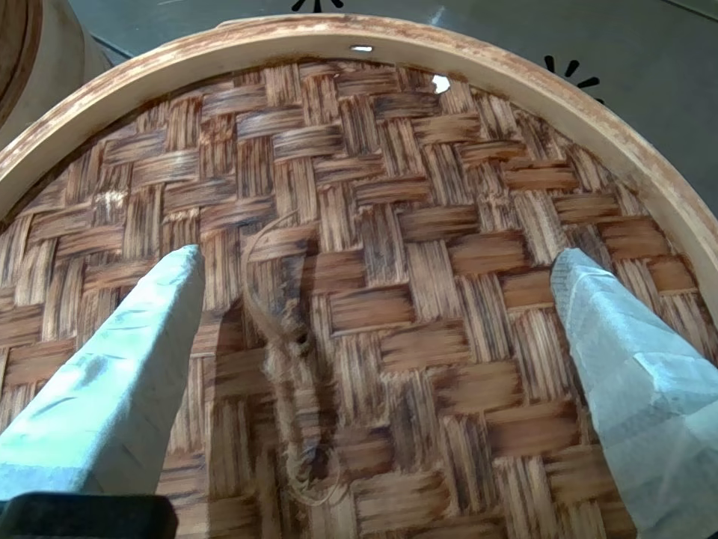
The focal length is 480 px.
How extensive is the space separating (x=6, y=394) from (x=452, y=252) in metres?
0.138

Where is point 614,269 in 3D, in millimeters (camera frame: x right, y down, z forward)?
(75, 0, 145)

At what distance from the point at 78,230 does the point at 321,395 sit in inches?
3.82

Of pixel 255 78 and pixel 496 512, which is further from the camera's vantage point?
pixel 255 78

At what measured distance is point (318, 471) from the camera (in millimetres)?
125

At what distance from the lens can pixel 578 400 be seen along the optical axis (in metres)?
0.130

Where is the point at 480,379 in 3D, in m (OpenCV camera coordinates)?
(0.033, 0.030, 0.132)

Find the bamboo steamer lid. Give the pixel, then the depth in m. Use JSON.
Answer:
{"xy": [381, 247], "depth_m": 0.146}

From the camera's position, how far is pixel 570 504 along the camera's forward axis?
122 millimetres

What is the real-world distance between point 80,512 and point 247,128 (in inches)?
5.26

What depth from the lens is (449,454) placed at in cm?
12.5

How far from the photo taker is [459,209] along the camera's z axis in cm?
15.1

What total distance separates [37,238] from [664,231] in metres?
0.199

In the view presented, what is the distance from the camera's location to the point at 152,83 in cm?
16.8

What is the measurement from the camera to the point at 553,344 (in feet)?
0.444

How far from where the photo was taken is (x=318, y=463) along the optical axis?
126mm
